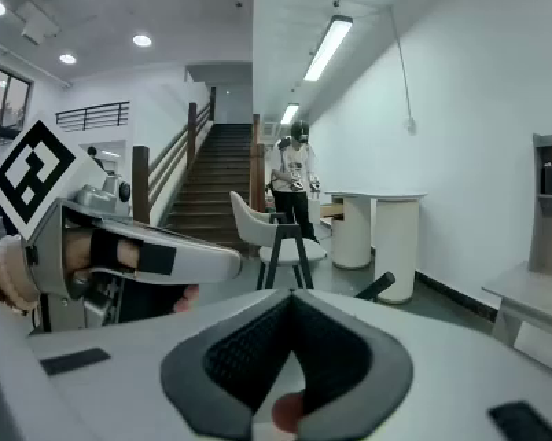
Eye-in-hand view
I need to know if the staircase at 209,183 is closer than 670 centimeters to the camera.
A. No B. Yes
B

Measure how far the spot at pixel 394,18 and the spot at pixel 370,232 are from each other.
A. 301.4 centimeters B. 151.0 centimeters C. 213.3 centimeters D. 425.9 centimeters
C

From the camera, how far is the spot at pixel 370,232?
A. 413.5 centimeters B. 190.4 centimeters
B

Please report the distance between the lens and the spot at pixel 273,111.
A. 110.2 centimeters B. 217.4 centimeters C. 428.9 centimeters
C

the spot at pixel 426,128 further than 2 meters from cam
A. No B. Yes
A

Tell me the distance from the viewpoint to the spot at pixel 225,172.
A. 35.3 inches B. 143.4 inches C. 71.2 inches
B

